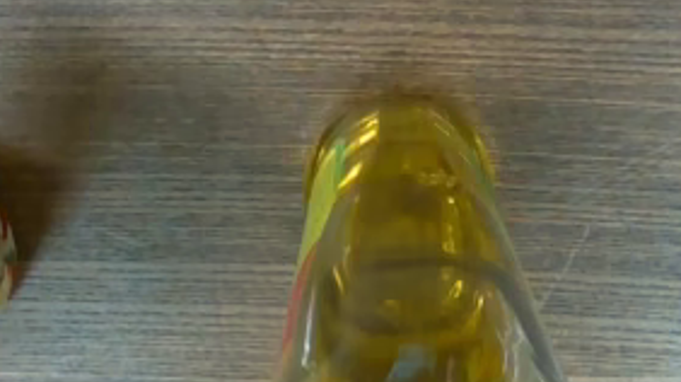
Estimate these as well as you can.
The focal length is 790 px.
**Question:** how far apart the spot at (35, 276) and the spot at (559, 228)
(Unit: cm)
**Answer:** 14.2 centimeters.

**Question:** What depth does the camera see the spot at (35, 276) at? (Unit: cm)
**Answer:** 21.5 centimeters.

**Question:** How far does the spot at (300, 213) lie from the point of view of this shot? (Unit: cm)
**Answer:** 20.4 centimeters.

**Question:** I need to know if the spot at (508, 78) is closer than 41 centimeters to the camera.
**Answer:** Yes.

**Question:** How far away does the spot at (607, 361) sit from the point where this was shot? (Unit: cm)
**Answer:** 21.5 centimeters.

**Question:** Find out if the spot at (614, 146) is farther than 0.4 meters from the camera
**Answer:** No.

